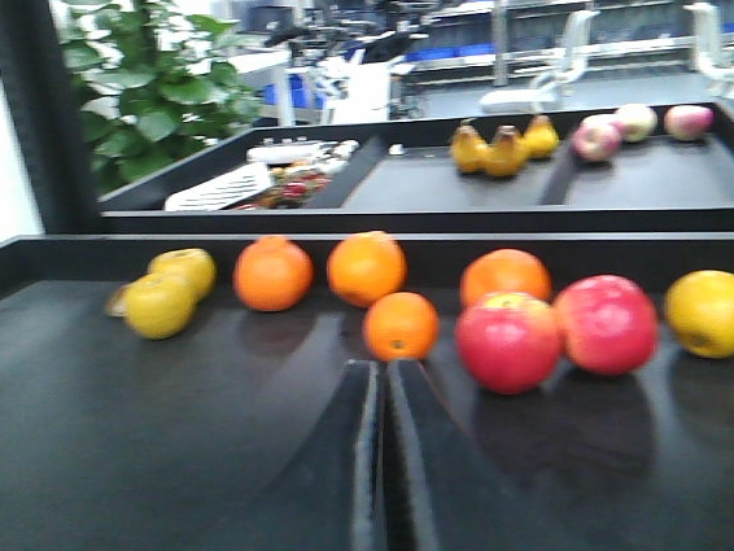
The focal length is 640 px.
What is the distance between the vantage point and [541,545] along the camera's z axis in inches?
2.58

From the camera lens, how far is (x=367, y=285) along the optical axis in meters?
0.78

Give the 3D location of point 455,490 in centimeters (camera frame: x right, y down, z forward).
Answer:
(1.1, 2.5, 7.7)

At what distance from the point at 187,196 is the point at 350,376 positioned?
4.191 ft

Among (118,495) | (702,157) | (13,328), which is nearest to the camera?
(118,495)

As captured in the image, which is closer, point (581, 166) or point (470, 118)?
point (581, 166)

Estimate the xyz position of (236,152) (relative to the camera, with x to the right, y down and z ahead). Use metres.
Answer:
(-0.324, -0.308, 1.615)

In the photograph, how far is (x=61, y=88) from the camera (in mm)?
998

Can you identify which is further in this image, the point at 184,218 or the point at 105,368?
the point at 184,218

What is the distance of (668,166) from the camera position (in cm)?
120.5

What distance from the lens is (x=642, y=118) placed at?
1343mm

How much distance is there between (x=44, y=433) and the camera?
0.64 metres

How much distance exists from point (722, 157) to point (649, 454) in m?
0.91

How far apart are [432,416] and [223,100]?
8.084 ft

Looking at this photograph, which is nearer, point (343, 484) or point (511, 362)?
point (343, 484)

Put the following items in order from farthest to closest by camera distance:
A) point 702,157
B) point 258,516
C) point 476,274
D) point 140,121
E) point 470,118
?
point 140,121 → point 470,118 → point 702,157 → point 476,274 → point 258,516

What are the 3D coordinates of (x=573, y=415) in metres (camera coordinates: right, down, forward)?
(0.181, 0.122, 0.568)

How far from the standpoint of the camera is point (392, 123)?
1.58m

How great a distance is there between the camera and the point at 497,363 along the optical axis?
1.895 feet

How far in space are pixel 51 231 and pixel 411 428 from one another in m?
1.10

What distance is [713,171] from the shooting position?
1.15m

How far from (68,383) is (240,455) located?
0.888ft

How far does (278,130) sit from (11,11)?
801 millimetres
